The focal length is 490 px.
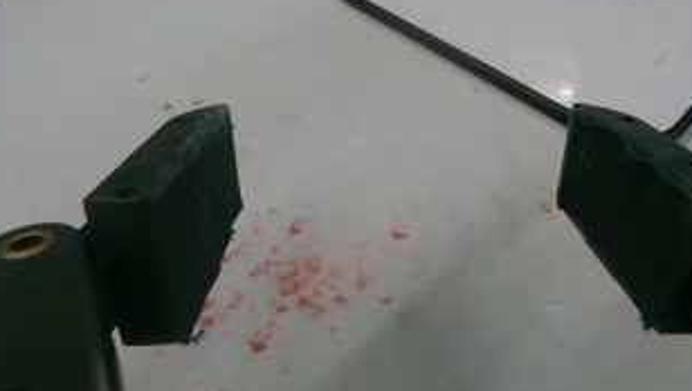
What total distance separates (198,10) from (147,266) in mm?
188

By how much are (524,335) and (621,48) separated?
0.371 ft

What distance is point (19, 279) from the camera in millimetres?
67

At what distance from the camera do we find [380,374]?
12.8cm

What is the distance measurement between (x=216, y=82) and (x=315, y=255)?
0.307 ft

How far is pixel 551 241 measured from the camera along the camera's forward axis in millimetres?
139

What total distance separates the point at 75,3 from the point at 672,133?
0.277 metres

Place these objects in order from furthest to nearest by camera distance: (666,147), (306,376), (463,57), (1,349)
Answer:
(463,57) > (306,376) > (666,147) > (1,349)

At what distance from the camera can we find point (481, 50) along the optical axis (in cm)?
18.0

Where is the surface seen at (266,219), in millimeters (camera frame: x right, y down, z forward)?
(-25, 7, 160)

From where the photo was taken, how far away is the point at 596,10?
0.181 meters

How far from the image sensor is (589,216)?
0.097 m

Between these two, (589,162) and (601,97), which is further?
(601,97)

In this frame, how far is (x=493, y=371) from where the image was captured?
0.405 ft

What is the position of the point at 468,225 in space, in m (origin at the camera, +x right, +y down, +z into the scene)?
(0.037, 0.009, 0.146)

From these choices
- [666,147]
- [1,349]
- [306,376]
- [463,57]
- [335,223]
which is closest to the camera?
[1,349]

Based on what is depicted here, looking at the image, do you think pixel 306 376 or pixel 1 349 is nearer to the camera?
pixel 1 349

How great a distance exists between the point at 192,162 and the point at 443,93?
0.372ft

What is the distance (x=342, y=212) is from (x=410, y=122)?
0.138ft

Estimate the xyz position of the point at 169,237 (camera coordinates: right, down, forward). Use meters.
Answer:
(-0.028, 0.007, 0.080)

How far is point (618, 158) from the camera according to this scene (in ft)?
0.285

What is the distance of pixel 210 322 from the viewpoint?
0.475ft

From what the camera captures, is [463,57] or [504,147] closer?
[504,147]
